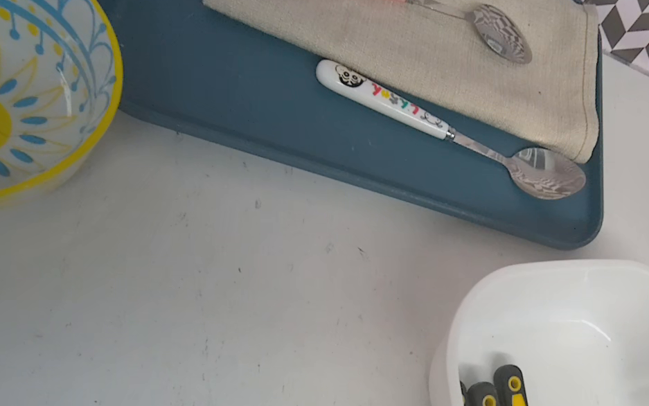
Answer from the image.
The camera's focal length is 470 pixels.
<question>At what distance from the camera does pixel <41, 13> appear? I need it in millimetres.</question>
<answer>294 millimeters.</answer>
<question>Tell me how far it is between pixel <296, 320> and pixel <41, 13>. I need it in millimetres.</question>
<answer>183 millimeters.</answer>
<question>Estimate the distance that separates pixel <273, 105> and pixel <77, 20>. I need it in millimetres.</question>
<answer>94 millimeters.</answer>
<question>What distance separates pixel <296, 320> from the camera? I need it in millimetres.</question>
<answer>268 millimeters.</answer>
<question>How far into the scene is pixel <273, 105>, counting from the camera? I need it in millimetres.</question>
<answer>322 millimeters.</answer>
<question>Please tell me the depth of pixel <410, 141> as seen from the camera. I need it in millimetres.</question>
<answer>330 millimeters.</answer>
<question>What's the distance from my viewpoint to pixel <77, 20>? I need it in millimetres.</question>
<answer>283 millimeters.</answer>
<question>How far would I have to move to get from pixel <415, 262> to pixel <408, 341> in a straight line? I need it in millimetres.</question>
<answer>49 millimeters.</answer>
